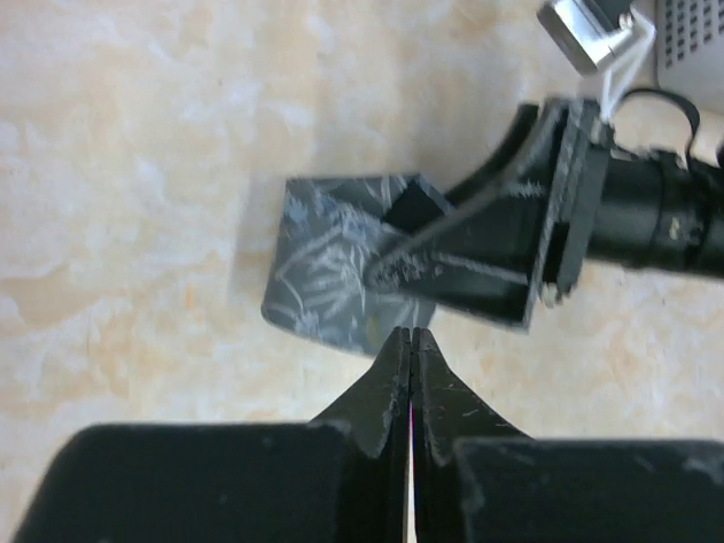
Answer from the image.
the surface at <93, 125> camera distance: 0.269 meters
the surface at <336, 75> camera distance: 0.312 meters
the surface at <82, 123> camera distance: 0.267 meters
